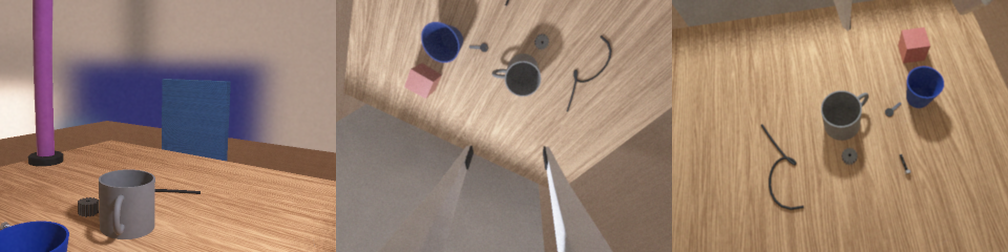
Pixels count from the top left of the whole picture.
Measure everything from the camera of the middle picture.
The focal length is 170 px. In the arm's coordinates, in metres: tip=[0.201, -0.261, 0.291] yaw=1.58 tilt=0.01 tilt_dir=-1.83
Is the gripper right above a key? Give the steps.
Key: pixel (481, 47)
Where the gripper would land: (517, 63)
Gap right in the picture: about -0.098 m
Gap up in the picture: about 0.018 m
Picture right, in the arm's axes = (cos(yaw), sin(yaw)) = (cos(1.58), sin(1.58)) = (-0.009, 1.000)
Picture up, in the arm's axes = (-sin(yaw), cos(yaw)) = (-1.000, -0.009)
Move = gap right * picture right + gap up * picture up = -0.098 * (-0.009, 1.000) + 0.018 * (-1.000, -0.009) = (-0.017, -0.098) m
Target = tip + move = (0.201, -0.261) + (-0.017, -0.098) = (0.184, -0.359) m
Distance to move = sqrt((-0.017)^2 + (-0.098)^2) = 0.099 m
Lined up (within 0.02 m)? 0.099 >= 0.02, so no
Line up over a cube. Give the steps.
Cube: pixel (423, 80)
Where the gripper would land: (517, 63)
Gap right in the picture: about -0.248 m
Gap up in the picture: about -0.054 m
Picture right, in the arm's axes = (cos(yaw), sin(yaw)) = (cos(1.58), sin(1.58)) = (-0.009, 1.000)
Picture up, in the arm's axes = (-sin(yaw), cos(yaw)) = (-1.000, -0.009)
Move = gap right * picture right + gap up * picture up = -0.248 * (-0.009, 1.000) + (-0.054) * (-1.000, -0.009) = (0.056, -0.248) m
Target = tip + move = (0.201, -0.261) + (0.056, -0.248) = (0.257, -0.509) m
Distance to move = sqrt(0.056^2 + (-0.248)^2) = 0.254 m
Already lined up (within 0.02 m)? 0.254 >= 0.02, so no
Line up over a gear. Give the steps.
Gear: pixel (544, 43)
Where the gripper would land: (517, 63)
Gap right in the picture: about 0.065 m
Gap up in the picture: about 0.034 m
Picture right, in the arm's axes = (cos(yaw), sin(yaw)) = (cos(1.58), sin(1.58)) = (-0.009, 1.000)
Picture up, in the arm's axes = (-sin(yaw), cos(yaw)) = (-1.000, -0.009)
Move = gap right * picture right + gap up * picture up = 0.065 * (-0.009, 1.000) + 0.034 * (-1.000, -0.009) = (-0.035, 0.065) m
Target = tip + move = (0.201, -0.261) + (-0.035, 0.065) = (0.166, -0.196) m
Distance to move = sqrt((-0.035)^2 + 0.065^2) = 0.074 m
Already lined up (within 0.02 m)? 0.074 >= 0.02, so no
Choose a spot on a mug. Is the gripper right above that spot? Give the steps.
Mug: pixel (521, 75)
Where the gripper would land: (517, 63)
Gap right in the picture: about 0.010 m
Gap up in the picture: about -0.053 m
Picture right, in the arm's axes = (cos(yaw), sin(yaw)) = (cos(1.58), sin(1.58)) = (-0.009, 1.000)
Picture up, in the arm's axes = (-sin(yaw), cos(yaw)) = (-1.000, -0.009)
Move = gap right * picture right + gap up * picture up = 0.010 * (-0.009, 1.000) + (-0.053) * (-1.000, -0.009) = (0.053, 0.010) m
Target = tip + move = (0.201, -0.261) + (0.053, 0.010) = (0.254, -0.251) m
Distance to move = sqrt(0.053^2 + 0.010^2) = 0.054 m
Lined up (within 0.02 m)? 0.054 >= 0.02, so no
